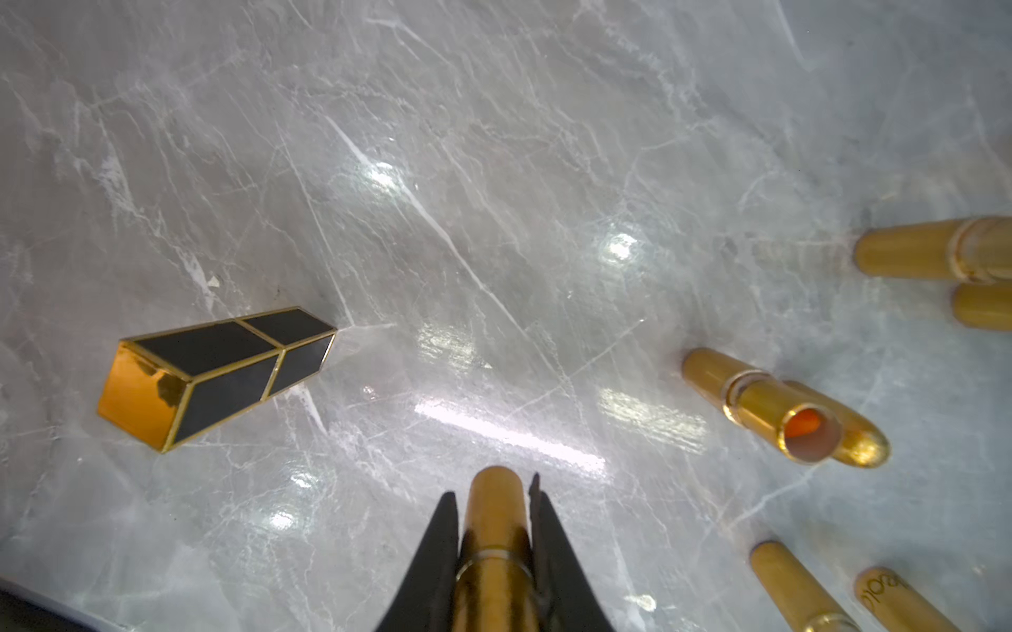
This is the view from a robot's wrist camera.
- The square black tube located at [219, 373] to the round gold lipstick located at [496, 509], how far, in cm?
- 8.8 cm
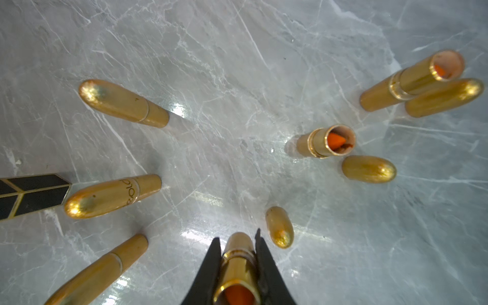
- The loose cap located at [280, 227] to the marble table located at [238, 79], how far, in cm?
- 12.1 cm
